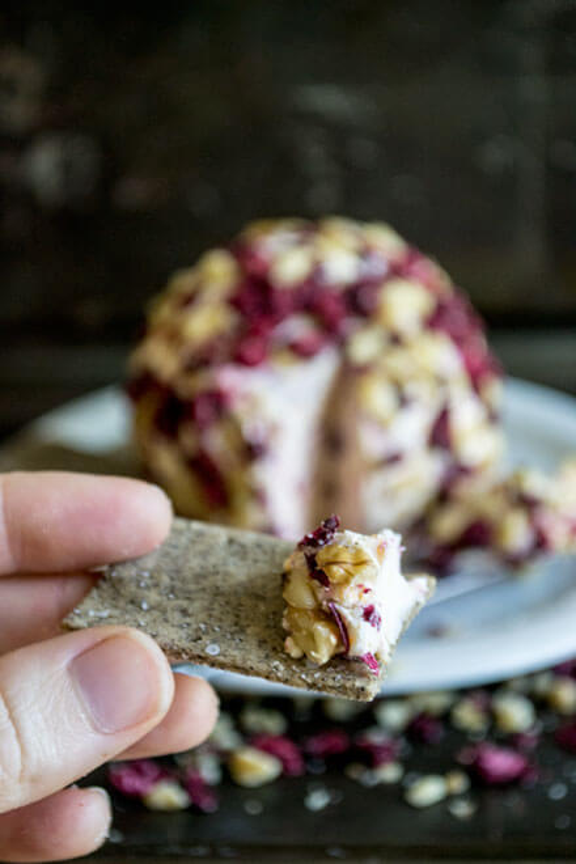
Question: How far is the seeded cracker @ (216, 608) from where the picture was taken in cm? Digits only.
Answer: 29.8

